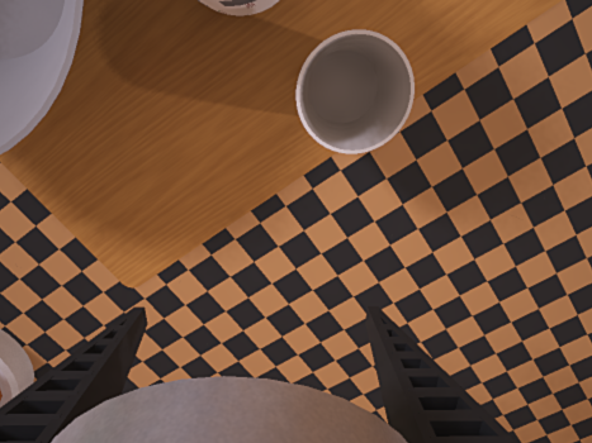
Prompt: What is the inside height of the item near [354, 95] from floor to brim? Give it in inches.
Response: 2

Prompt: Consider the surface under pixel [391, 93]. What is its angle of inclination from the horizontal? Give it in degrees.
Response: 84

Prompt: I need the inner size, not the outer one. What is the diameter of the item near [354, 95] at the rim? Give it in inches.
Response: 2

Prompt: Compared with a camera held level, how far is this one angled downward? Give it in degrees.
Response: 68

